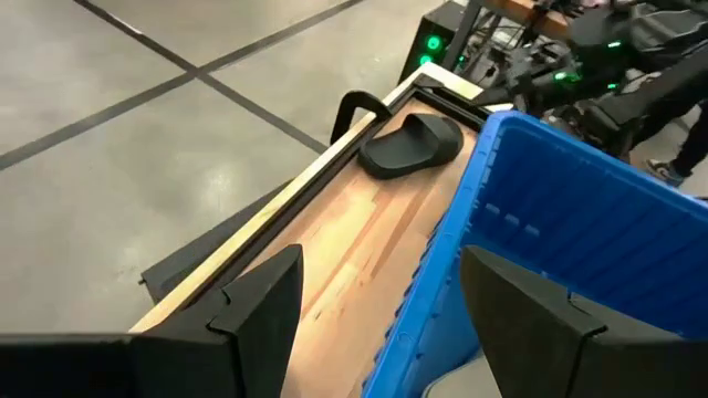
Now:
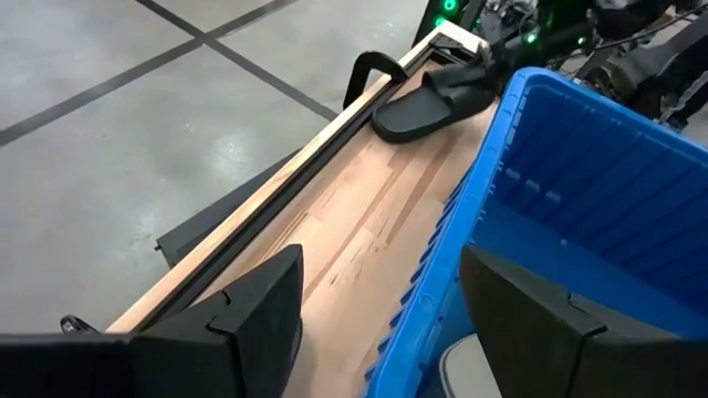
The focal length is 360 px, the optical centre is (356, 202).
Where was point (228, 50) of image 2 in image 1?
[219, 84]
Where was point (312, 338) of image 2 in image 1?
[296, 375]
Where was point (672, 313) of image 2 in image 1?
hidden
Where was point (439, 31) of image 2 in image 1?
[422, 71]
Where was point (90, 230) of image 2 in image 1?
[72, 263]
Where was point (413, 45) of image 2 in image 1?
[397, 84]
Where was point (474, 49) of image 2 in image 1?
[454, 88]
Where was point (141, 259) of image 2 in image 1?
[124, 292]
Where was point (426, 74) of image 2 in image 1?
[409, 112]
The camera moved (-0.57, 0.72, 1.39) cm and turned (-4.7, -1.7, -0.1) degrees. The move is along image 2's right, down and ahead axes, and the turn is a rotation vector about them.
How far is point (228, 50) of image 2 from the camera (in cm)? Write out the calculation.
Same point in image 1: (219, 84)
Lens distortion: small
With the camera's turn undone = (219, 84) rotated by (4.7, 1.7, 0.1) degrees = (227, 52)
Parallax in y = 52 - 50 = 2 px, too small to triangulate
Depth by eye ≈ 204.5 cm
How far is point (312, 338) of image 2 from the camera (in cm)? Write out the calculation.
Same point in image 1: (296, 375)
Lens distortion: small
With the camera's turn undone = (296, 375) rotated by (4.7, 1.7, 0.1) degrees = (309, 339)
Parallax in x = 309 - 312 = -3 px, too small to triangulate
Depth by eye ≈ 39.0 cm
